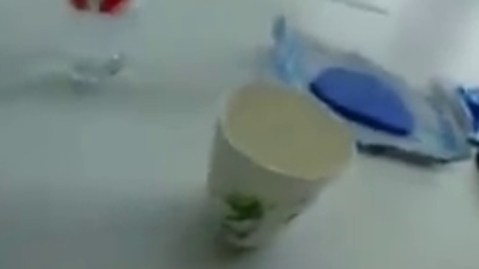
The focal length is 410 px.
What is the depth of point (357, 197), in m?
0.306
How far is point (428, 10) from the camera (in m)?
0.746
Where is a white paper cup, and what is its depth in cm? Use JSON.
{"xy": [281, 145], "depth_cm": 21.5}
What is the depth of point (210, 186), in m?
0.227
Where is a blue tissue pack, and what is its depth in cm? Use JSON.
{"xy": [399, 121], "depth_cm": 38.5}
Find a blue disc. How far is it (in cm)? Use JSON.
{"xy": [361, 98], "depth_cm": 38.4}
